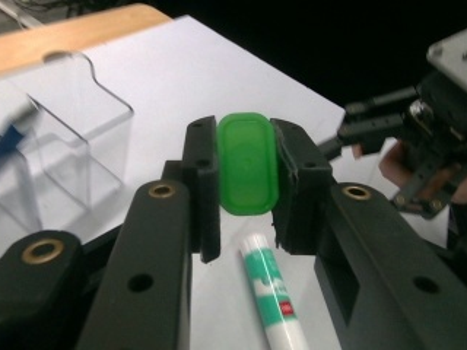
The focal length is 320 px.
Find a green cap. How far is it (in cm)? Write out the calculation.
Position in the image: (247, 162)
Opposite edges: (245, 112), (250, 214)
Apparent size = sqrt((250 - 245)^2 + (214 - 112)^2) = 102 px
Real size ≈ 3.0 cm
Depth = focal length * real size / apparent size = 320 * 3.0 / 102 = 9.4 cm
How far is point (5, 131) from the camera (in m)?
0.150
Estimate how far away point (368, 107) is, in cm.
25.7
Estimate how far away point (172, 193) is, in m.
0.076
